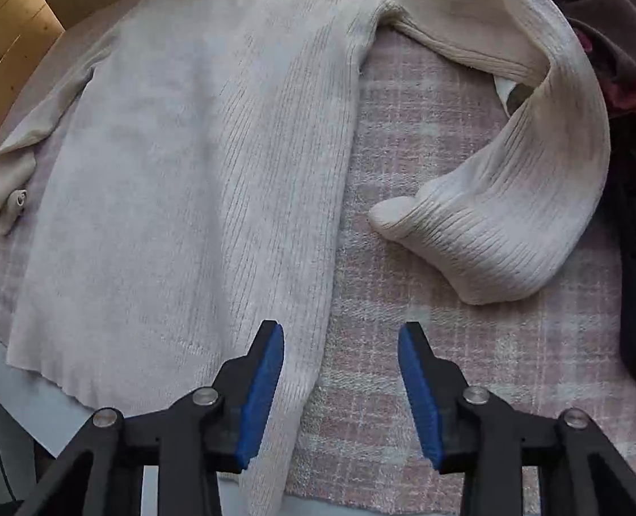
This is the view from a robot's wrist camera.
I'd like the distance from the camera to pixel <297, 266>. Depth: 19.0 centimeters.
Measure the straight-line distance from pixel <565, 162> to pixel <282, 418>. Roughly 19.5 centimeters in a straight line.
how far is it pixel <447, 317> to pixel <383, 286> That's roughly 3.6 centimeters.
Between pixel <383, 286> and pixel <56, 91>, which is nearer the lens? Closer: pixel <383, 286>
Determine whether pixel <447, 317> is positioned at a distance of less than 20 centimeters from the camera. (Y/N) Y
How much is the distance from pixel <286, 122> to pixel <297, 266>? ~10.1 centimeters
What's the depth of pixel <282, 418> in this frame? Approximately 16.1 centimeters.
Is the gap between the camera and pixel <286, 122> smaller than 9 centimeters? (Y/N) N
